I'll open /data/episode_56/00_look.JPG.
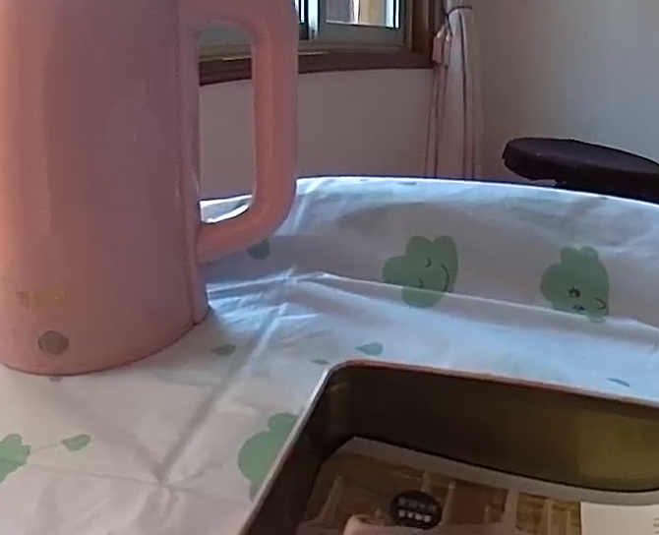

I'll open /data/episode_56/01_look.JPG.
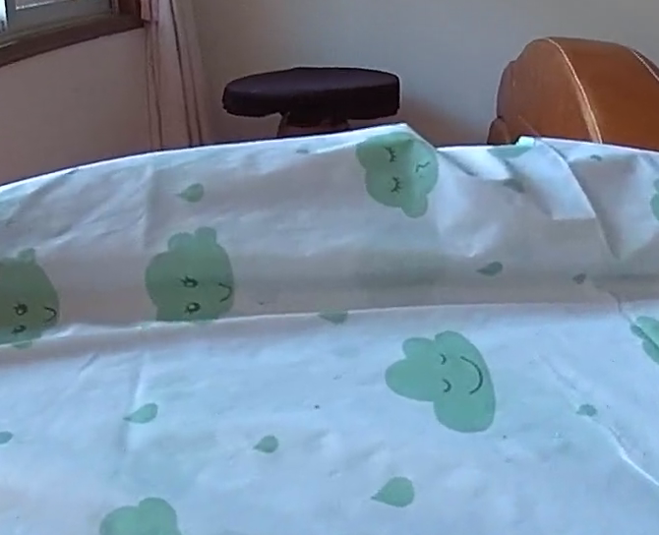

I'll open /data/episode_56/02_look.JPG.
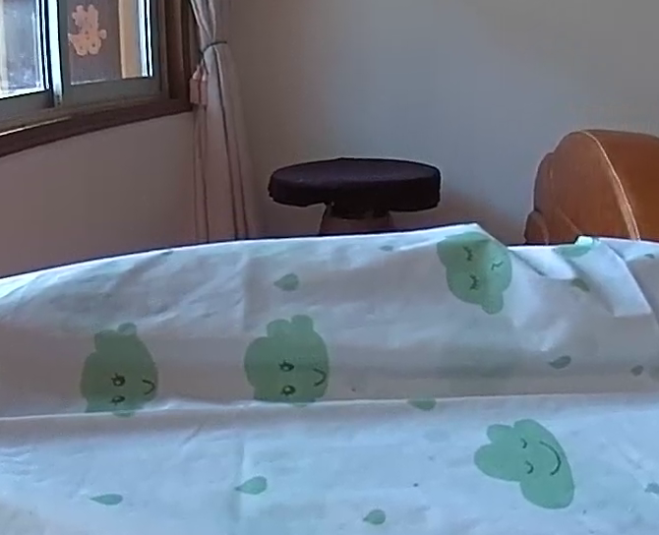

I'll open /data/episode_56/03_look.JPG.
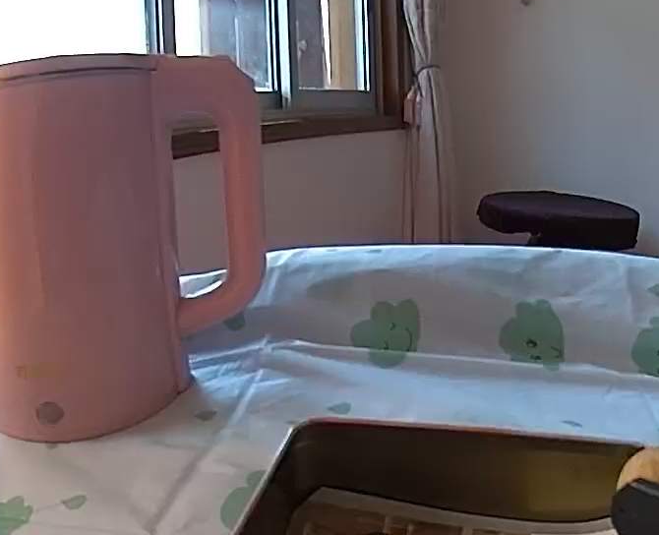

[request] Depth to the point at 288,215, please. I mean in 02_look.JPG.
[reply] 240.3 centimeters
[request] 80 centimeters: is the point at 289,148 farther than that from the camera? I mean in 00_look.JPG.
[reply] no
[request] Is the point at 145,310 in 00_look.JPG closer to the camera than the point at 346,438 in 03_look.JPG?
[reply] no
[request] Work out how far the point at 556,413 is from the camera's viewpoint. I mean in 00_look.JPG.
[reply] 19.7 centimeters
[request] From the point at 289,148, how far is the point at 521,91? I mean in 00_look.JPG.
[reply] 231.5 centimeters
